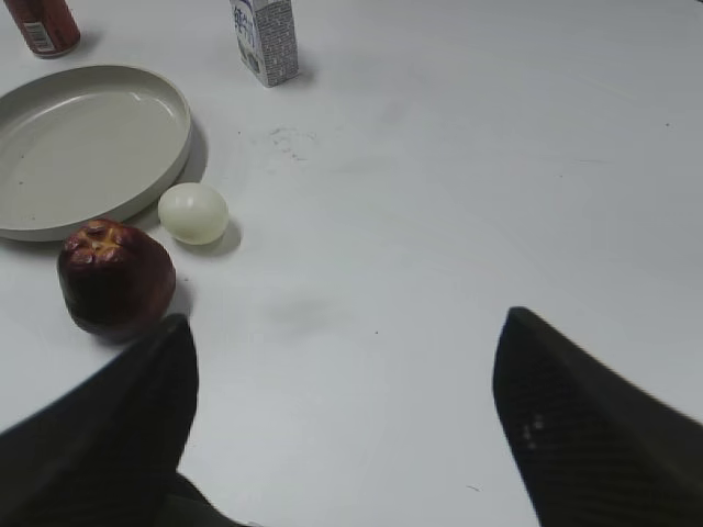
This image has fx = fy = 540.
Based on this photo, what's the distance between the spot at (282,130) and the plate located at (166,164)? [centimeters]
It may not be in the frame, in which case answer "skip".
10.3 centimetres

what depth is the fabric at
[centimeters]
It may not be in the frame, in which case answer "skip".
skip

